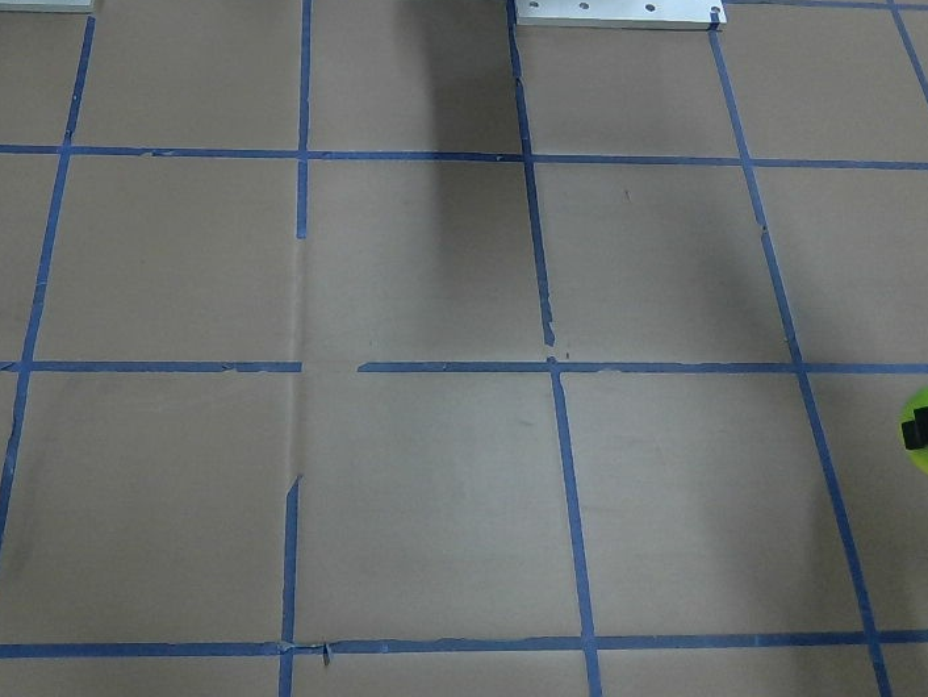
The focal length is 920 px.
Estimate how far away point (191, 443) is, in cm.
81.2
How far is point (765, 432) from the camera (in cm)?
83.9
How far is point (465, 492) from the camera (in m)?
0.80
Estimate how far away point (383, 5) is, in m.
1.08
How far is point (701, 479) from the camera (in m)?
0.82
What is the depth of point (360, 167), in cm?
96.0
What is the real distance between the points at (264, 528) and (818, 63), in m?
0.81
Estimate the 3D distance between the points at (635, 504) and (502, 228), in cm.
29.5
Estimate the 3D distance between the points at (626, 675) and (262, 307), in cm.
44.4
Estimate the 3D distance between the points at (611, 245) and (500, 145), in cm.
16.0
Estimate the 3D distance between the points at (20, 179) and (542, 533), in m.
0.61
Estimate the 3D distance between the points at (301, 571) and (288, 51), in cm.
55.6
